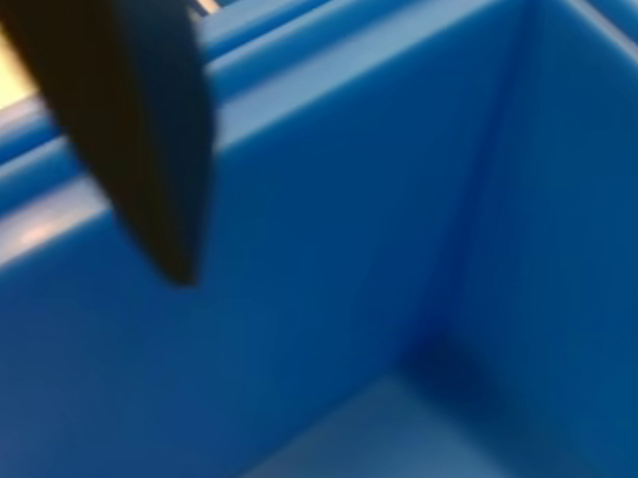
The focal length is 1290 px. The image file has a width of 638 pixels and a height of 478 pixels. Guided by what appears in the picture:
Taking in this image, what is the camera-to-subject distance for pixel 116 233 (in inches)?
7.47

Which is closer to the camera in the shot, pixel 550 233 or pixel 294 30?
pixel 294 30

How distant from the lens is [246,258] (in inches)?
8.63

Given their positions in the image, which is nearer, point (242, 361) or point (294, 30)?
point (294, 30)

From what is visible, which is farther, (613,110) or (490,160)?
(490,160)

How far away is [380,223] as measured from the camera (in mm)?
243

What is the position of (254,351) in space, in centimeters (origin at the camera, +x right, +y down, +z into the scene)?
(-1.2, 2.1, 24.7)

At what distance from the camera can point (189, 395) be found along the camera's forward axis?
0.793ft

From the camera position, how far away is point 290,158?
0.206 metres

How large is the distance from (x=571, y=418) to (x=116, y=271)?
125 mm

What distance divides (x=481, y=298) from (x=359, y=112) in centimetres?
8.8

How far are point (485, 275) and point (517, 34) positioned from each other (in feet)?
0.232

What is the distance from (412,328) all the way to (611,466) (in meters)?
0.054

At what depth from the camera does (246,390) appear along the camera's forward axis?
0.257 m

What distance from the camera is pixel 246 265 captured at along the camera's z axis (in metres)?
0.221

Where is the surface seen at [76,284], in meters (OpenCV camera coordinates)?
(-0.035, 0.007, 0.192)

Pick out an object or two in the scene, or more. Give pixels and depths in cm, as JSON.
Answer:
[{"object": "bin", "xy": [615, 319], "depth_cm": 24.8}]

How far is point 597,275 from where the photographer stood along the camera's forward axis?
24.5cm
